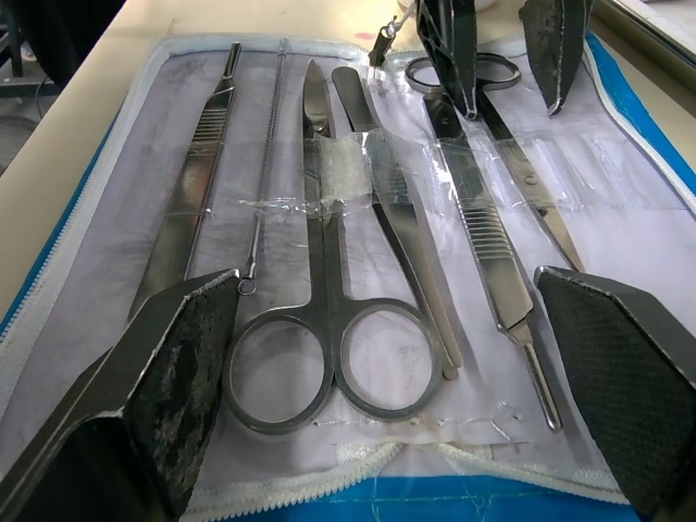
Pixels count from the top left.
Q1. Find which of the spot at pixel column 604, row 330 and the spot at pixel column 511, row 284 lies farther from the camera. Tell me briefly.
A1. The spot at pixel column 511, row 284 is the farther one.

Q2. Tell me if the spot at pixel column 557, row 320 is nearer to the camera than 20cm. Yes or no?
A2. Yes.

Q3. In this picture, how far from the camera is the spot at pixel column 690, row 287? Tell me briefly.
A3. Roughly 9.9cm from the viewpoint.

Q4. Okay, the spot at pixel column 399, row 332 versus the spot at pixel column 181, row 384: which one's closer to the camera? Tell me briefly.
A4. The spot at pixel column 181, row 384 is closer.

